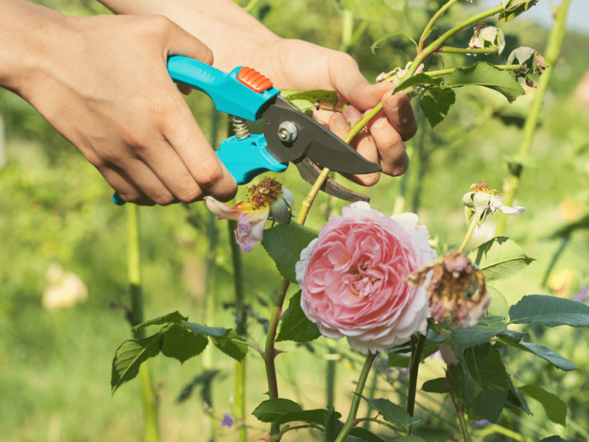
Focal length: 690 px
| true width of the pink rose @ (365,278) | 8.5 cm |
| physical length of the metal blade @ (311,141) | 9.6 cm |
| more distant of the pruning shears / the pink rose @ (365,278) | the pruning shears |
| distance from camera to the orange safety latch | 51.3 cm |
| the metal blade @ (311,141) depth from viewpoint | 50.8 cm |
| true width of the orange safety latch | 1.3 cm |
